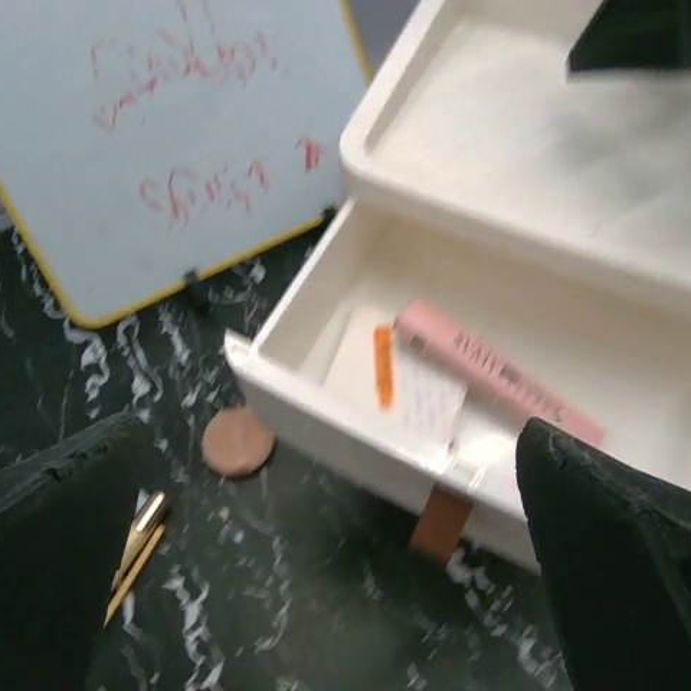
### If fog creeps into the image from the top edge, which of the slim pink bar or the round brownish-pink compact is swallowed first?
The slim pink bar

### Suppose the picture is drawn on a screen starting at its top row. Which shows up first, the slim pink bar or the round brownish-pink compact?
The slim pink bar

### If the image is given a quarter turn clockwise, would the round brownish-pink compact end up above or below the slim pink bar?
Above

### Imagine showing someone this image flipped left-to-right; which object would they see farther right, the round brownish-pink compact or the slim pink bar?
The round brownish-pink compact

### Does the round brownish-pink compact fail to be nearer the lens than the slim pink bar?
Yes

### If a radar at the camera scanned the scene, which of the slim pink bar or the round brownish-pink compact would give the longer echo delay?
The round brownish-pink compact

